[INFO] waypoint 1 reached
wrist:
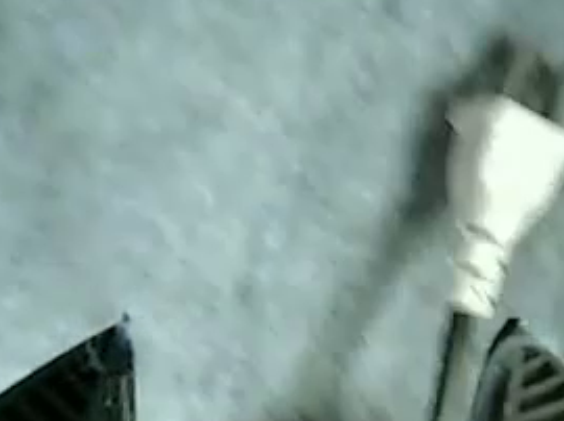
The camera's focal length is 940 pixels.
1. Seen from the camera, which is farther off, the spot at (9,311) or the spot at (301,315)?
The spot at (301,315) is more distant.
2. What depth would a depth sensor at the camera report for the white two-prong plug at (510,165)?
Looks like 17.1 cm.
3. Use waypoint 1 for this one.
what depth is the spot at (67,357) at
11.6 cm or so.
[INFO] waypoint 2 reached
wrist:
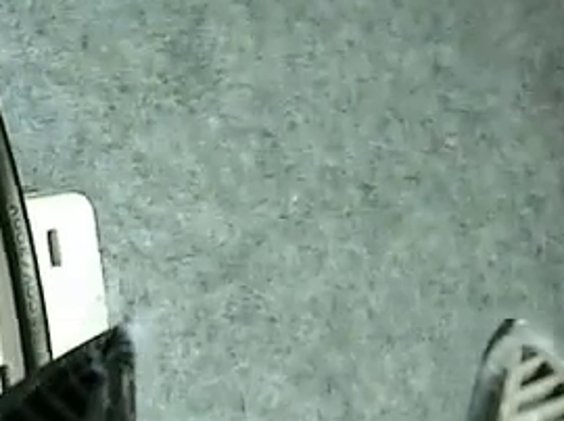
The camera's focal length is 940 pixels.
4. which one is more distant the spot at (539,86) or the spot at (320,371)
Probably the spot at (539,86).
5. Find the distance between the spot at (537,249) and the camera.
It's 24.2 cm away.
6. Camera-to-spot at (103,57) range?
About 18.9 cm.
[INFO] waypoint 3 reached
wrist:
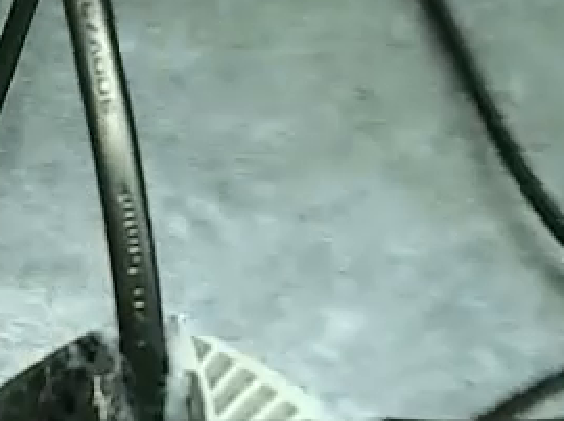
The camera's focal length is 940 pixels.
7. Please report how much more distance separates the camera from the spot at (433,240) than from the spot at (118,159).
About 10.2 cm.
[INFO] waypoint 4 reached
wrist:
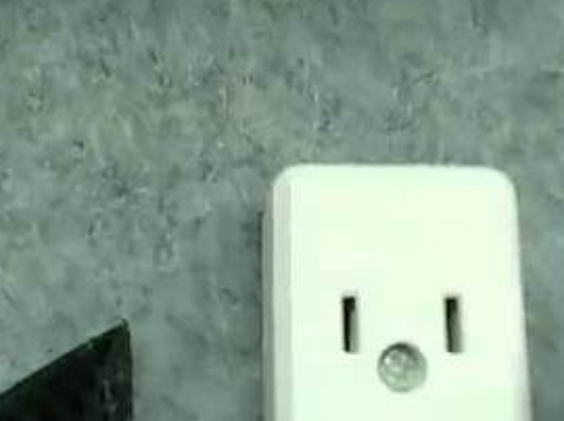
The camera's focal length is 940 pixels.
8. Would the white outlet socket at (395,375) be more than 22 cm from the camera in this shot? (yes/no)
No.
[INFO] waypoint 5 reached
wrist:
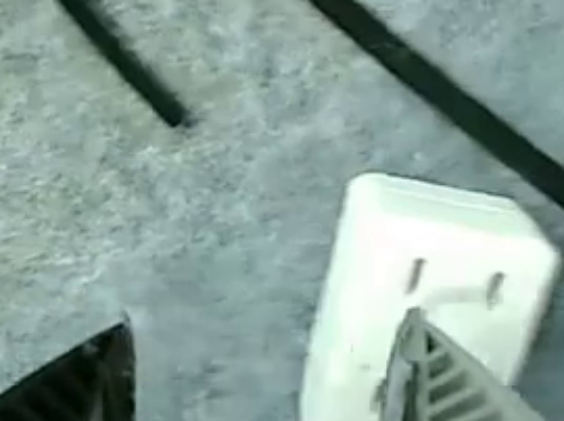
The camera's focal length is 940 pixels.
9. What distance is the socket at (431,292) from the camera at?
About 14.6 cm.
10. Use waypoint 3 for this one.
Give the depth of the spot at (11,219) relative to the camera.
About 19.4 cm.
